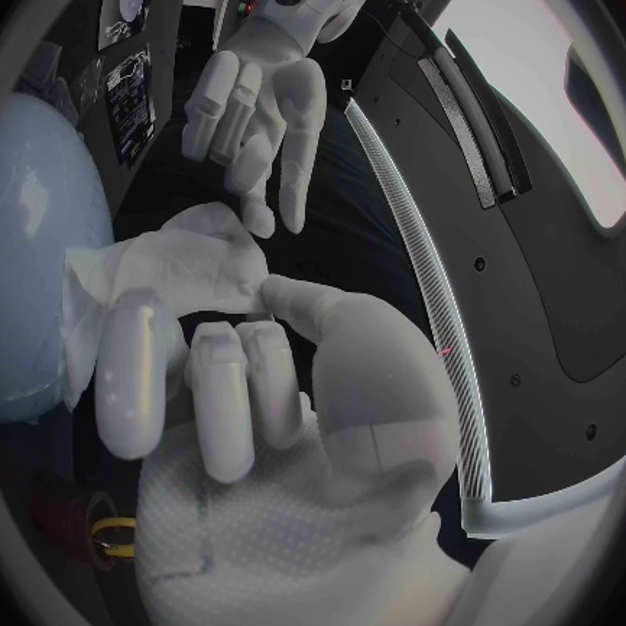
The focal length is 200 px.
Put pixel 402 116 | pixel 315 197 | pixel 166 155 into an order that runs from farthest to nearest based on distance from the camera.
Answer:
pixel 402 116 > pixel 315 197 > pixel 166 155

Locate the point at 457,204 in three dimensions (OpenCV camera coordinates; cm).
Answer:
(107.0, -62.2, 111.3)

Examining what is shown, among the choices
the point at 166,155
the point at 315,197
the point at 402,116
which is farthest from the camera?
the point at 402,116

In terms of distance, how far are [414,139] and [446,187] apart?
0.53m

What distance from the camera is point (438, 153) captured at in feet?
3.88

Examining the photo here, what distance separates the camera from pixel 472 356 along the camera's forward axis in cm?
104.9

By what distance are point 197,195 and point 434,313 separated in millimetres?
1578

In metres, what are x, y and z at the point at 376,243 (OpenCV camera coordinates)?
(0.436, -0.376, 1.251)

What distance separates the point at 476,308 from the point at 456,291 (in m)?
0.18

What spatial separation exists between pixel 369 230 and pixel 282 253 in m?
0.71

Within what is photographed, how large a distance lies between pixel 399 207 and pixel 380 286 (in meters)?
0.82

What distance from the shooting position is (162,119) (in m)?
0.34

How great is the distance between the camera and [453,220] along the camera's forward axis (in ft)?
3.79

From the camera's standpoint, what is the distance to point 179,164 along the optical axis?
0.70m

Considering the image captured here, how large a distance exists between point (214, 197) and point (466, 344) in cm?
163.2

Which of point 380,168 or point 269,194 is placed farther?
point 380,168

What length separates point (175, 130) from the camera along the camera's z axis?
2.429ft

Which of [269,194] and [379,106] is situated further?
[379,106]

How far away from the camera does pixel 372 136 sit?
176.3cm

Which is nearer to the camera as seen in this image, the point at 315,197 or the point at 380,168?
the point at 315,197

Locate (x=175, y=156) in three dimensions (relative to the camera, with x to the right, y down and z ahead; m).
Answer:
(-0.686, -0.629, 0.696)

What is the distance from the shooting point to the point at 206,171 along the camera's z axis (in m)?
0.76

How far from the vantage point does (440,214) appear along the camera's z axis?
4.071ft
